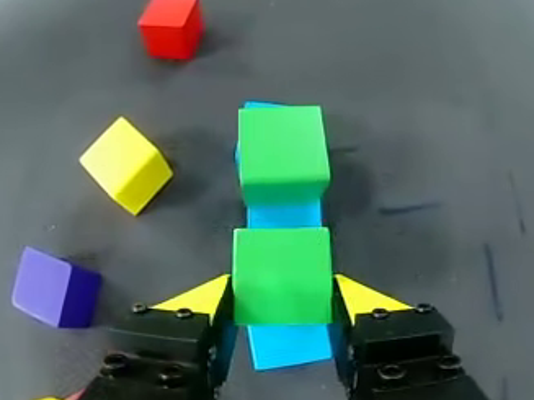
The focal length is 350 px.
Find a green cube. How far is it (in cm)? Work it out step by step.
Position in the image: (281, 265)
Edges: (232, 275), (332, 275)
Size in the image = 332 - 232 = 100 px
Physical size ≈ 2.9 cm
Depth = focal length × physical size / size in the image = 350 × 2.9 / 100 = 10.2 cm
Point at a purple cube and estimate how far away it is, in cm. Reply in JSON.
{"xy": [53, 289], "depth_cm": 11.2}
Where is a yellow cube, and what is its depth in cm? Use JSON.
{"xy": [123, 159], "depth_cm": 14.1}
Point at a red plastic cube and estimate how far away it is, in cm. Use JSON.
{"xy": [170, 23], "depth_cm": 17.9}
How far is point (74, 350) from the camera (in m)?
0.13
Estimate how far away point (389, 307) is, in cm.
8.2
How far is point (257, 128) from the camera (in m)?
0.12
